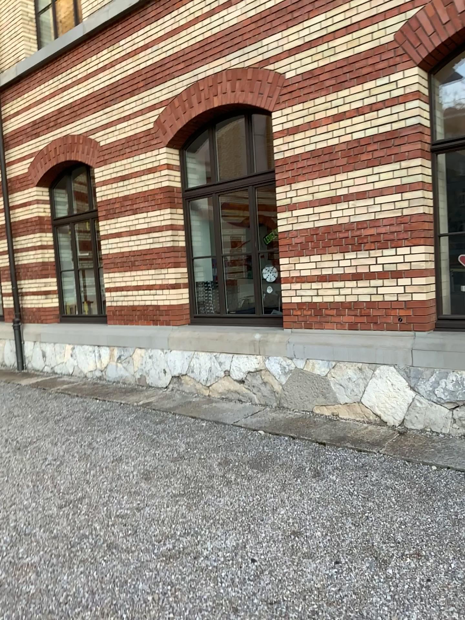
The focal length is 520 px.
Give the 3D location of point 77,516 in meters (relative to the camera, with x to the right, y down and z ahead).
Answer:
(-1.06, 1.46, 3.54)

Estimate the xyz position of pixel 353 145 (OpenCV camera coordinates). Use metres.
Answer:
(1.18, -1.53, 4.99)

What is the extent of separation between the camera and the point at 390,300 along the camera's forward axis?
4809 mm

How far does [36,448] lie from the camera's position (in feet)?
16.3

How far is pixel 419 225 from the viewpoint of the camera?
4625 millimetres

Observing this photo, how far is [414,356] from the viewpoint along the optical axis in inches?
183

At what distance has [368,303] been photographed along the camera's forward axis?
4957 mm

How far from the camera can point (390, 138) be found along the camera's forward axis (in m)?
4.75

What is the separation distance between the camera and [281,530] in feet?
10.2

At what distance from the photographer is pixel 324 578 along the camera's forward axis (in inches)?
103

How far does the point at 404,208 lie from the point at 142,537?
11.5ft

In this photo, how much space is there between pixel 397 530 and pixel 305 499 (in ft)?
2.24

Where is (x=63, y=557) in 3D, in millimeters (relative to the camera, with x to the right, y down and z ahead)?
(-988, 1489, 3020)

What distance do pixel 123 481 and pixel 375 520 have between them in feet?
6.41

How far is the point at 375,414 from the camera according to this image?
16.0 feet

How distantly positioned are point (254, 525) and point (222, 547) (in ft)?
0.96

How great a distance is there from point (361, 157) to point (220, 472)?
316 centimetres
